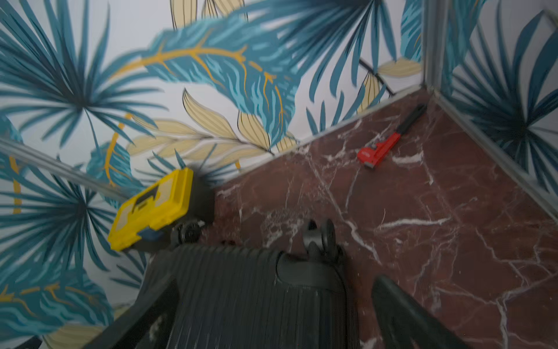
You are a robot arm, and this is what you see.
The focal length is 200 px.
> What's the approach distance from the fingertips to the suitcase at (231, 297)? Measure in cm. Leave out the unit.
11.8
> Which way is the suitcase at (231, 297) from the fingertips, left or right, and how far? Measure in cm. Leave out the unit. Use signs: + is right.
-6.5
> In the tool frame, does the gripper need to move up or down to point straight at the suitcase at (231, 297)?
down
